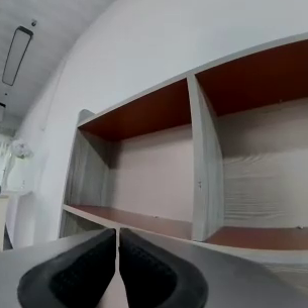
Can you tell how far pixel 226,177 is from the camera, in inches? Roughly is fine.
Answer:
The camera is 10in from pixel 226,177.
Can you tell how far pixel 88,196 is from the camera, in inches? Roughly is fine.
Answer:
The camera is 14in from pixel 88,196.
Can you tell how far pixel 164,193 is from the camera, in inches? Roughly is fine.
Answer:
The camera is 12in from pixel 164,193.
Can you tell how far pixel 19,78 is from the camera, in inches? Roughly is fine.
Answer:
The camera is 64in from pixel 19,78.
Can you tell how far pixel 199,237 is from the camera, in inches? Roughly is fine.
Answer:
The camera is 6in from pixel 199,237.
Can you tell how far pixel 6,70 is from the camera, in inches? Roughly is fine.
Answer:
The camera is 46in from pixel 6,70.
